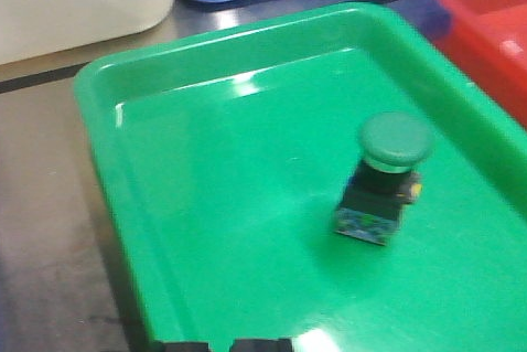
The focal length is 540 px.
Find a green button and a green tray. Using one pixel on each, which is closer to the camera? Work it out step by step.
Green button: pixel (395, 139), depth ≈ 27.3 cm
Green tray: pixel (224, 131), depth ≈ 39.2 cm
Compare the depths: 27.3 < 39.2
Closer to the camera: green button
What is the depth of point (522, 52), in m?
0.392
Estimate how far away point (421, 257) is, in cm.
31.7
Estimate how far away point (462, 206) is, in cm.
33.9
